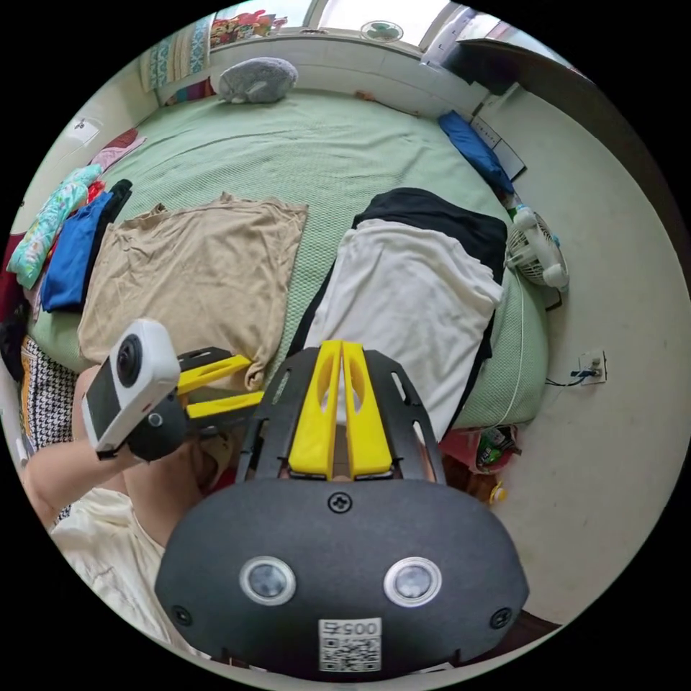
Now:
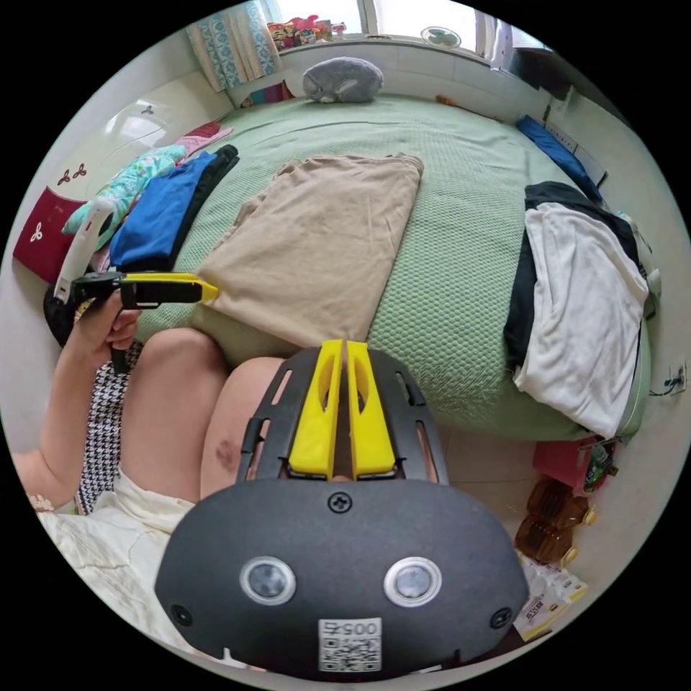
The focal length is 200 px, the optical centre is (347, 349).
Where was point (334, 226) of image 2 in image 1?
[177, 278]
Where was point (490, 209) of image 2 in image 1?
[313, 234]
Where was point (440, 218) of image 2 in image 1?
[254, 257]
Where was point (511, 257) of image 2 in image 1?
[317, 283]
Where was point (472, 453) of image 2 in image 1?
hidden
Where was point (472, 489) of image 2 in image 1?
hidden
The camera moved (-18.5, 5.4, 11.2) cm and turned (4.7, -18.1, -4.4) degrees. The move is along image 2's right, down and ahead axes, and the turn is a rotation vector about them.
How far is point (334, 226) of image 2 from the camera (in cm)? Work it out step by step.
Same point in image 1: (177, 278)
Lens distortion: too large to triangulate
Depth by eye ≈ 26.2 cm
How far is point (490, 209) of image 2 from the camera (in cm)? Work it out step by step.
Same point in image 1: (313, 234)
Lens distortion: too large to triangulate
Depth by eye ≈ 24.2 cm
